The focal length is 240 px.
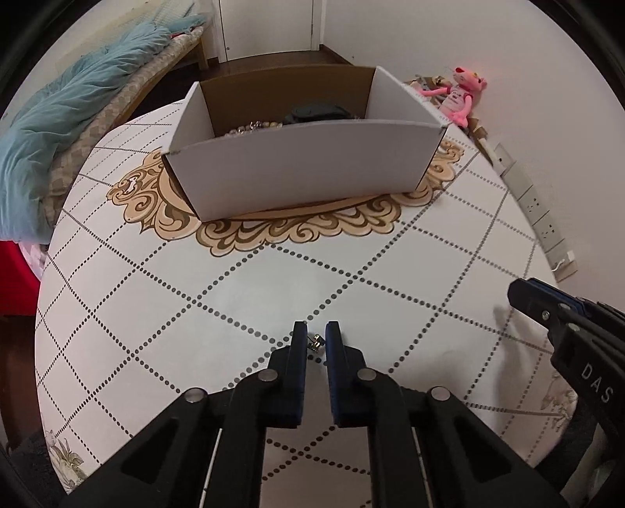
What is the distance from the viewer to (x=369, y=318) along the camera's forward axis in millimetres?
142

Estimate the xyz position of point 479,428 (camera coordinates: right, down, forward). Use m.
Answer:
(0.045, 0.045, 0.042)

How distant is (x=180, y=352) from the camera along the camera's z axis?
12.7cm

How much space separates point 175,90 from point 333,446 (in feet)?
6.756

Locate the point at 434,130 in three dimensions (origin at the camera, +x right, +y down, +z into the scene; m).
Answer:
(0.080, -0.089, 0.126)

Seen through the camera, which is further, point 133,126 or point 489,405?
point 133,126

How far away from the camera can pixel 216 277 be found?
5.89 inches

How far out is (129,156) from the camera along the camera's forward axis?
0.694 ft

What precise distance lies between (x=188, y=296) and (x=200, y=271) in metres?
0.019

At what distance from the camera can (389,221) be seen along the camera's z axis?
0.174 meters

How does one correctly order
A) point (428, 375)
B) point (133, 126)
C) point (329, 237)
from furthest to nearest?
point (133, 126)
point (329, 237)
point (428, 375)

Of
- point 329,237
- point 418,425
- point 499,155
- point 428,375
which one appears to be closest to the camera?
point 418,425

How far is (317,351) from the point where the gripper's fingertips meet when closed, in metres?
0.015

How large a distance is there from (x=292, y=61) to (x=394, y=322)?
6.852 ft

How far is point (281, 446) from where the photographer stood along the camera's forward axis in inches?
4.20

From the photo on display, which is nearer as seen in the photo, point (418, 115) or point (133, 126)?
point (418, 115)

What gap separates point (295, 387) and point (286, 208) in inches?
5.26

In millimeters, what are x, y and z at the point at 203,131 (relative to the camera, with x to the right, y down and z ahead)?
(-96, -116, 168)

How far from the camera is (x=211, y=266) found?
153 millimetres

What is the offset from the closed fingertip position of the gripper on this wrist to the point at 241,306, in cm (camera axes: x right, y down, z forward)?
(-4.5, -0.9, 1.2)

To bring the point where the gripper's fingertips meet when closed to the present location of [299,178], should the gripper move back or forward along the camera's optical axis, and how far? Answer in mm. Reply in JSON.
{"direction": "forward", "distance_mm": 19}

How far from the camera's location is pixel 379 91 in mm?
184

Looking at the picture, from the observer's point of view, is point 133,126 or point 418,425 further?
point 133,126

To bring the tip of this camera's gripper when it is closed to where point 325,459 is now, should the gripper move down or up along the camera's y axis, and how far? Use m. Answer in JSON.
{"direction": "down", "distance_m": 0.077}

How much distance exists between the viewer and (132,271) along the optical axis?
148mm

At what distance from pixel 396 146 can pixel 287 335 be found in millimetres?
138

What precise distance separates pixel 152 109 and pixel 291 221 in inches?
68.21
